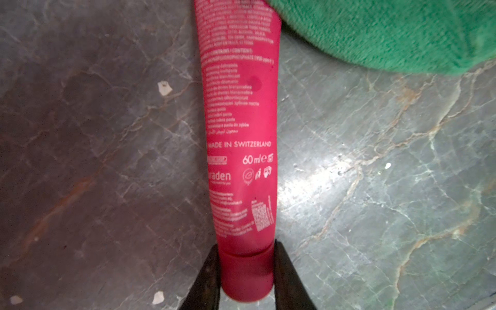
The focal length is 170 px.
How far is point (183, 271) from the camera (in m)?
0.105
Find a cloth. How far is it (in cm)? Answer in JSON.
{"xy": [389, 32], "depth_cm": 8.6}
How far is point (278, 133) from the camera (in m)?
0.100
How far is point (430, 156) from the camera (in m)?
0.108
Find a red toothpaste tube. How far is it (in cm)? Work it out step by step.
Location: (239, 134)
Opposite edges: (207, 152), (276, 146)
Size in the image = sqrt((276 - 207)^2 + (152 - 146)^2) = 69 px
Actual size ≈ 3.3 cm
Distance = focal length * actual size / size in the image = 170 * 3.3 / 69 = 8.1 cm
